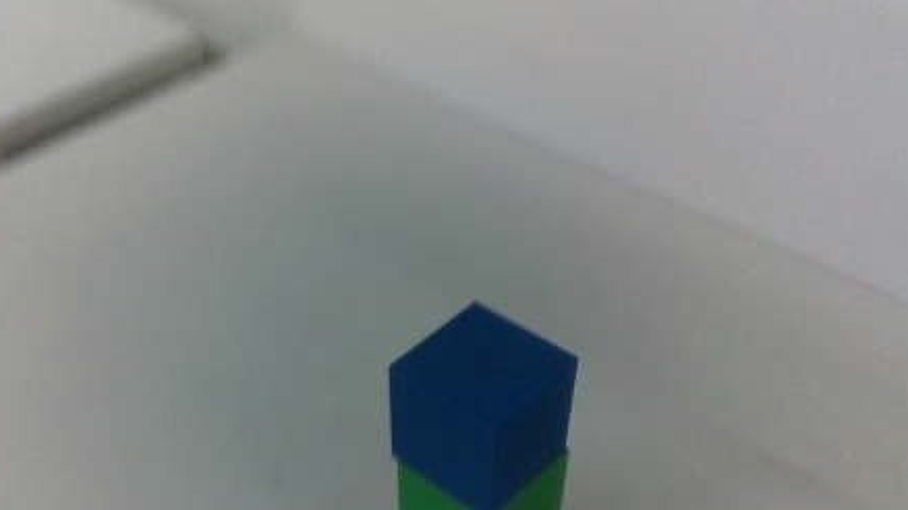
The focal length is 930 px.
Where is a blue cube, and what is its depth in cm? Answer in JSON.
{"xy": [484, 380], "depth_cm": 33.9}
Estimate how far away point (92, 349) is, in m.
0.572
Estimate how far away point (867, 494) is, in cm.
48.0
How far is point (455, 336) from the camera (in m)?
0.355
